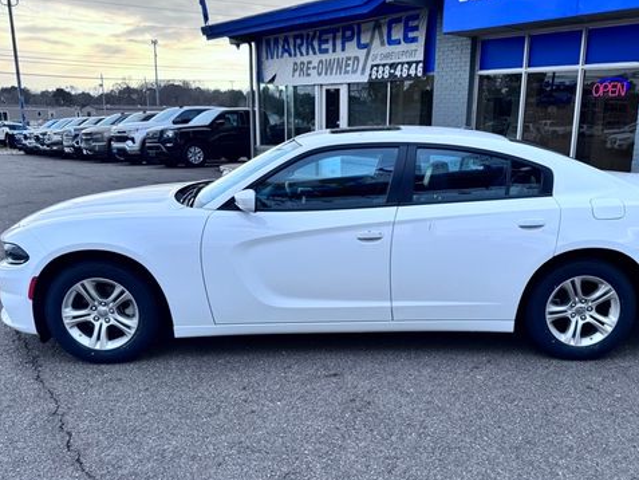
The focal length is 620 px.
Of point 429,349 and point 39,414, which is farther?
point 429,349

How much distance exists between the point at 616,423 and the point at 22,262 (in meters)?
3.91

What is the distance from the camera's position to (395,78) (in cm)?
1321

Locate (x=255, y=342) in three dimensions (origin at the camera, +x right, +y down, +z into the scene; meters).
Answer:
(-0.49, 0.78, 4.75)

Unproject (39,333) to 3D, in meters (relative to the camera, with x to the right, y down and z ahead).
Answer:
(-1.92, 0.64, 4.39)

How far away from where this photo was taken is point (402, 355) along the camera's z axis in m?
4.45

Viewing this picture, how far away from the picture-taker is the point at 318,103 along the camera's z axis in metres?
16.2

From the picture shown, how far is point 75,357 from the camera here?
14.5ft

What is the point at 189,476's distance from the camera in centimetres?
302

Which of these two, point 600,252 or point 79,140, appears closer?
point 600,252

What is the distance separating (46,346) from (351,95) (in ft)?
37.9

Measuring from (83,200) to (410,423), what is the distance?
9.86ft

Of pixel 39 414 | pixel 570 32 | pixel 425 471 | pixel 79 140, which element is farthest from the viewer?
pixel 79 140

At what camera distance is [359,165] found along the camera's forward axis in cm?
433

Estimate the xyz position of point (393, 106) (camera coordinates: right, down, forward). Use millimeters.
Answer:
(1644, -2952, 13764)

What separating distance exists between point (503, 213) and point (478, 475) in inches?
73.7

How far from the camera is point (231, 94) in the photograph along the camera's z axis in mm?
75780

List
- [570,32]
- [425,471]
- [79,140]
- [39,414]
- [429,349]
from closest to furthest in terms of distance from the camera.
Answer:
[425,471]
[39,414]
[429,349]
[570,32]
[79,140]

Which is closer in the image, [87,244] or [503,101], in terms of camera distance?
[87,244]

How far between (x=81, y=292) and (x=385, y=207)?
2148 mm

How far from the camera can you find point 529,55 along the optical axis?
33.3ft

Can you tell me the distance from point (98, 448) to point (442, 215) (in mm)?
2523

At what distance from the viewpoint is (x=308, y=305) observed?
426cm
